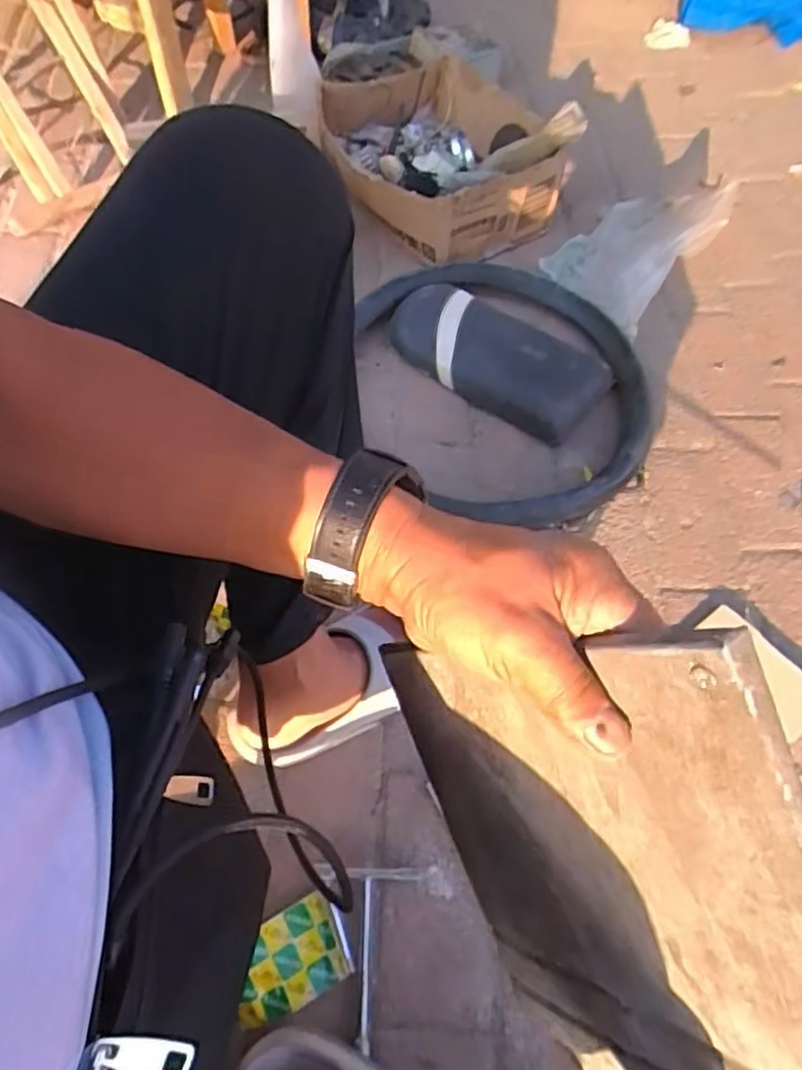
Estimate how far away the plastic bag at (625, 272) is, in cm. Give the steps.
Opposite edges: (736, 182), (618, 329)
Physical size ≈ 27.6 cm
Apparent size = √((736 - 618)² + (329 - 182)²) = 189 px
Focal length ≈ 660 px
Distance = focal length · physical size / apparent size = 660 · 27.6 / 189 = 96.4 cm
